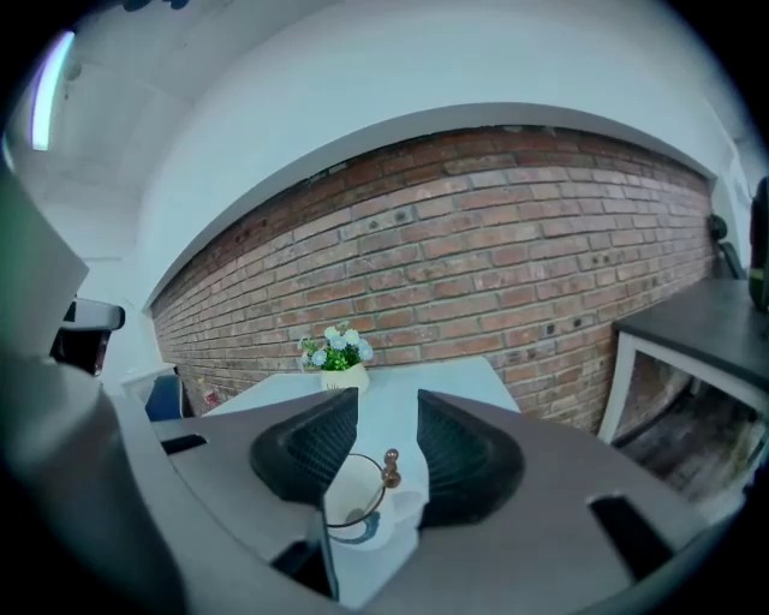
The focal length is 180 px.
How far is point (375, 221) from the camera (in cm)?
51.7
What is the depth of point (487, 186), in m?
0.43
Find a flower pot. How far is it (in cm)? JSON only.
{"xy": [353, 376], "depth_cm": 42.2}
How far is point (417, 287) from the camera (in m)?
0.51
